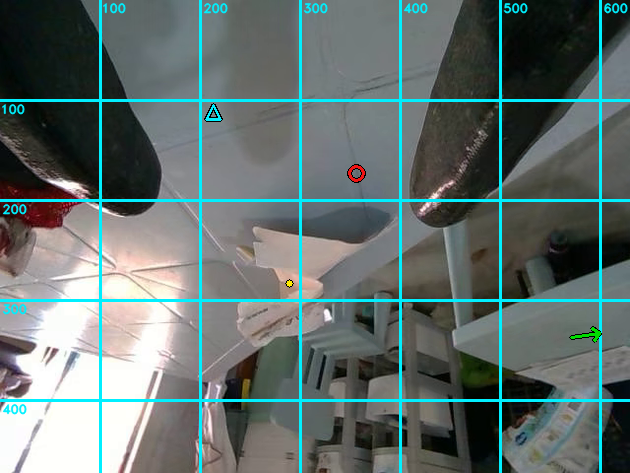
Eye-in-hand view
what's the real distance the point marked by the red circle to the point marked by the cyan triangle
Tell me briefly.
I'd say 7.3 centimetres.
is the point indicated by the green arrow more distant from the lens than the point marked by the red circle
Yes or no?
yes
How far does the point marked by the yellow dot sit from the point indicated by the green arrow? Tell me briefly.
Looks like 94.0 centimetres.
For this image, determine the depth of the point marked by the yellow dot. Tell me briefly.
It's about 28.9 centimetres away.
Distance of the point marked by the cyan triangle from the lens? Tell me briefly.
I'd estimate 17.7 centimetres.
